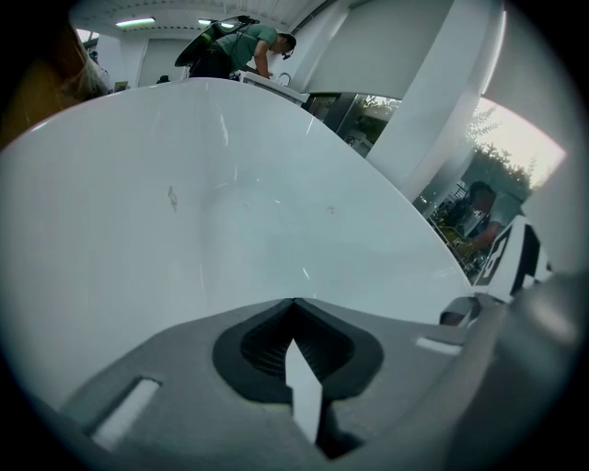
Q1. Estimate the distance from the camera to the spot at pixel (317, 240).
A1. 0.532 metres.

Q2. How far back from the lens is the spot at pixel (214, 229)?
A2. 0.496 metres.

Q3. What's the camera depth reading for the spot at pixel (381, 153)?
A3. 0.449 metres.

